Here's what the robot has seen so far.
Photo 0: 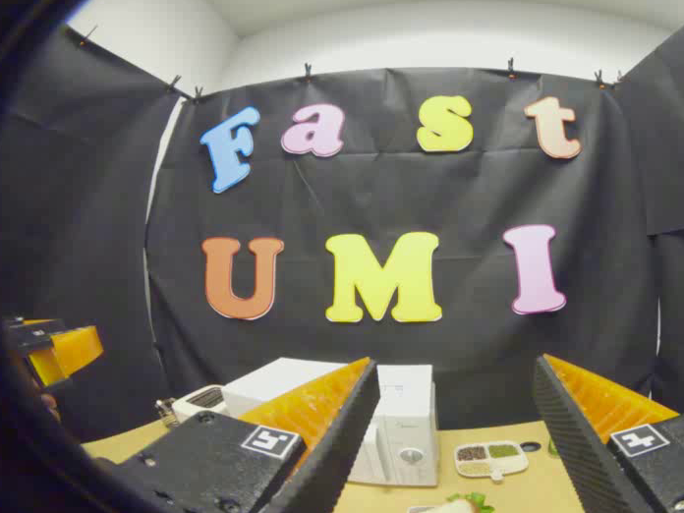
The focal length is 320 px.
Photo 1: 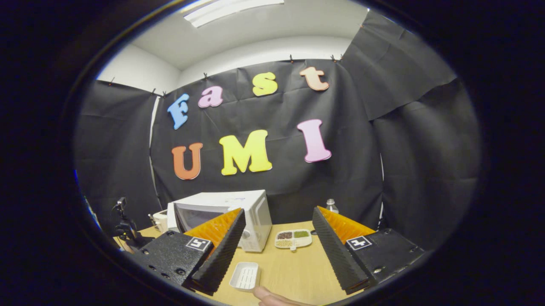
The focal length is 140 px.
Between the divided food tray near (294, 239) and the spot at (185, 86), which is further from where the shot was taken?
The spot at (185, 86)
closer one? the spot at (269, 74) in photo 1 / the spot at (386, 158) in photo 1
The spot at (386, 158) in photo 1
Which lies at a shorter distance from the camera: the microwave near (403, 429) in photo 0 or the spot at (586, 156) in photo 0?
The microwave near (403, 429) in photo 0
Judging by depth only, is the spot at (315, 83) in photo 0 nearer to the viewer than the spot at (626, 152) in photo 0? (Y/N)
N
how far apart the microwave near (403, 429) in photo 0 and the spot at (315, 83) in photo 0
129.9 centimeters
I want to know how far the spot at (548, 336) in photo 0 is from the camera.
77.5 centimeters
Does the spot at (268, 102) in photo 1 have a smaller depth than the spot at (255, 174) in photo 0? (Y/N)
Y
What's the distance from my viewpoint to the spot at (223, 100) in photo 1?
96.2 centimeters
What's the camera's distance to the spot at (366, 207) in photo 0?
101.0 centimeters
